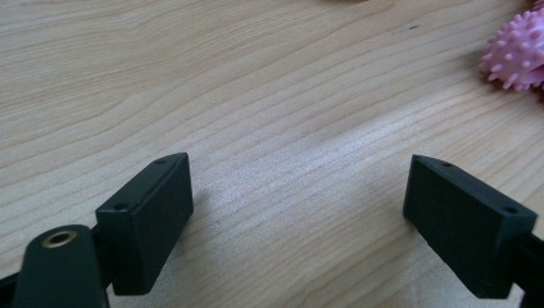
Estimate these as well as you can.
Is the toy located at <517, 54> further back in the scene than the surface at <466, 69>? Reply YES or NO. NO
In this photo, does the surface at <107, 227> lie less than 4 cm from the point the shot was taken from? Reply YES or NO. NO
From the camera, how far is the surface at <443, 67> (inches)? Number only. 5.5
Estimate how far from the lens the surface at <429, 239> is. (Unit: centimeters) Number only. 8.1
